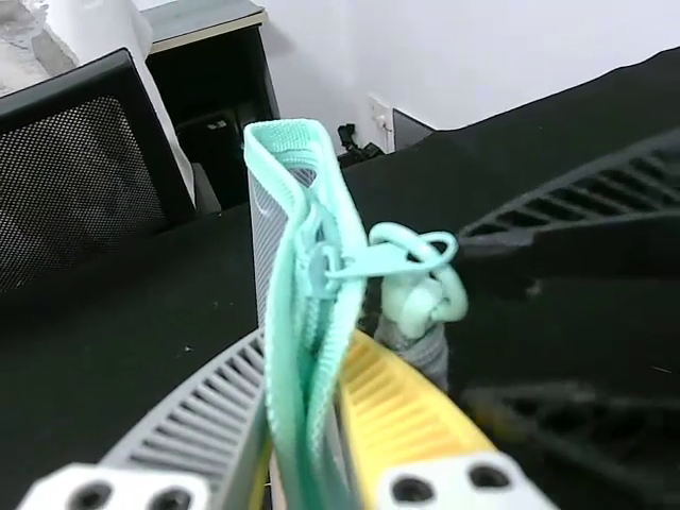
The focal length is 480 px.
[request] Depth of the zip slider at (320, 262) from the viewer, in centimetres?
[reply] 11.2 centimetres
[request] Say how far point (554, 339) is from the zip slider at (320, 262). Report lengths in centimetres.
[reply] 27.1 centimetres
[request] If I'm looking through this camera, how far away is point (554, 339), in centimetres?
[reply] 32.7 centimetres
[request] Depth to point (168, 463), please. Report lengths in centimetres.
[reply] 8.4 centimetres
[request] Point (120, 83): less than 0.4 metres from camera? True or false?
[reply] False
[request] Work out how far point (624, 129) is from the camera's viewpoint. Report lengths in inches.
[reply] 19.9 inches
